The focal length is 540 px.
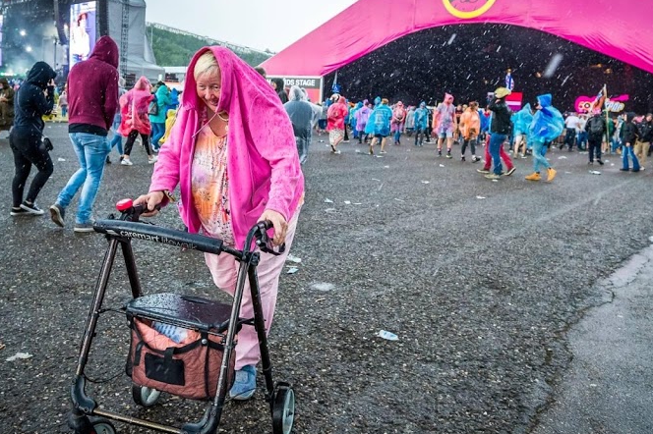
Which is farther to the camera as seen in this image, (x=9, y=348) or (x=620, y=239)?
(x=620, y=239)

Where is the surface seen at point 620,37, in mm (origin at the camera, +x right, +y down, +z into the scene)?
(11810, -7227, 20545)

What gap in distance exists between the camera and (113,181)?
29.9 feet

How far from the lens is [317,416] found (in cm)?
247

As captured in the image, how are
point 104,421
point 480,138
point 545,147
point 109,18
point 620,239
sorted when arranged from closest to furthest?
1. point 104,421
2. point 620,239
3. point 545,147
4. point 480,138
5. point 109,18

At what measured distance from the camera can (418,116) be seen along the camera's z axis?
2318 cm

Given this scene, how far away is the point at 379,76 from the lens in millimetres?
31936

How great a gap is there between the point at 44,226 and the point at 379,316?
3.95 m

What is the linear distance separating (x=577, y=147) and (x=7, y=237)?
81.4 ft

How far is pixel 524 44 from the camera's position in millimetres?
25764

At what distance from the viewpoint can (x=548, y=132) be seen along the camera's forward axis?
1144cm

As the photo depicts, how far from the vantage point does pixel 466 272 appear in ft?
15.2

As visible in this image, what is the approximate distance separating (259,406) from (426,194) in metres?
6.73

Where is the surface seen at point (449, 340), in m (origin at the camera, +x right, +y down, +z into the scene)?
(0.77, 0.76, 3.28)

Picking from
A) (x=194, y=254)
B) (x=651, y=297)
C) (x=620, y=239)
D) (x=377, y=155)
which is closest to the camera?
(x=651, y=297)

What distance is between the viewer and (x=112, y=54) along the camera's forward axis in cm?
613

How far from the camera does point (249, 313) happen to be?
2450 mm

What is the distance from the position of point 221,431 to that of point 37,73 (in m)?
5.09

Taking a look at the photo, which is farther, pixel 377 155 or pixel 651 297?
pixel 377 155

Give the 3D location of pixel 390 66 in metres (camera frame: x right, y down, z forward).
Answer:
(3.73, -8.61, 30.51)

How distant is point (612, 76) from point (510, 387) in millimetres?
30573

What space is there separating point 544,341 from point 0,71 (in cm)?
6045

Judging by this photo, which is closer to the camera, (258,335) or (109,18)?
(258,335)
